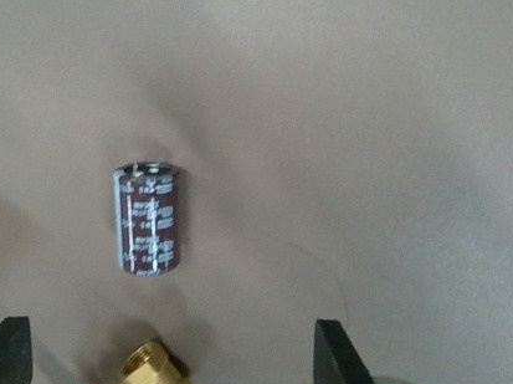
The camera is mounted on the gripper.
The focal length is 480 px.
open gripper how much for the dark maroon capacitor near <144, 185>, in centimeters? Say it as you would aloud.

Three centimetres

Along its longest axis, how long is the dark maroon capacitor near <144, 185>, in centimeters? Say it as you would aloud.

Five centimetres

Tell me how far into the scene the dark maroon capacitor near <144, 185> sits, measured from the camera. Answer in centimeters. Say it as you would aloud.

Twenty-one centimetres

